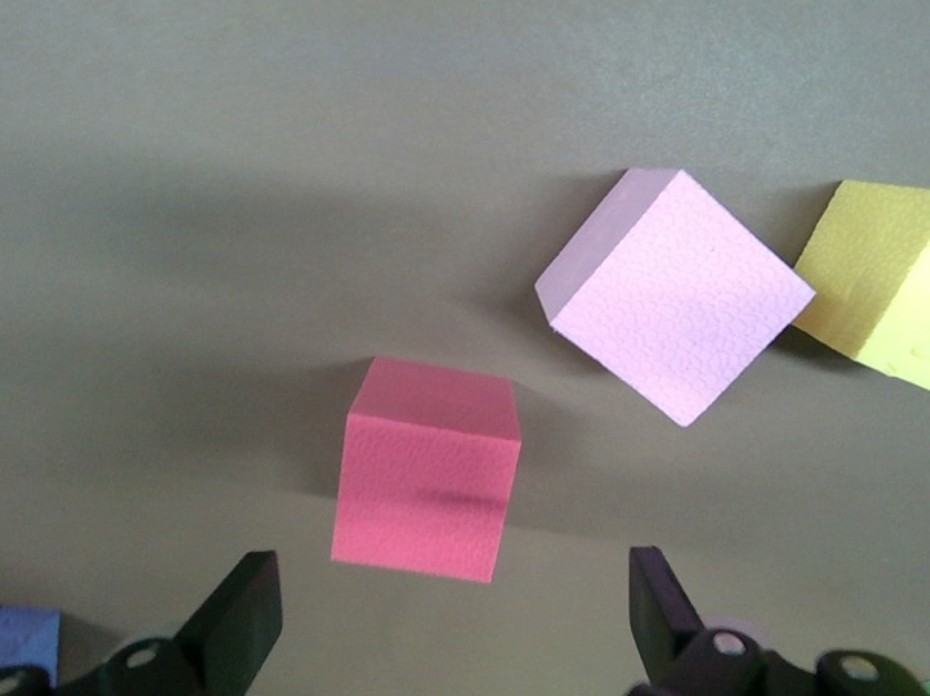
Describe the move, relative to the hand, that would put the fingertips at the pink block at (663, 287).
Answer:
right by 6.3 cm / up by 7.3 cm / forward by 2.5 cm
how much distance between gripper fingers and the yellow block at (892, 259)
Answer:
~16.8 cm
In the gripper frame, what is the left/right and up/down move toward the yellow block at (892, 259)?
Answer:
right by 14.2 cm / up by 8.2 cm
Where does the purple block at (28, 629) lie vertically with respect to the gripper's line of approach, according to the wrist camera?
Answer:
down by 8.9 cm
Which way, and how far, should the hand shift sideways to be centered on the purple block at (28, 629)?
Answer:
left by 20.7 cm
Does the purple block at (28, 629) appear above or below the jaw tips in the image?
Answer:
below
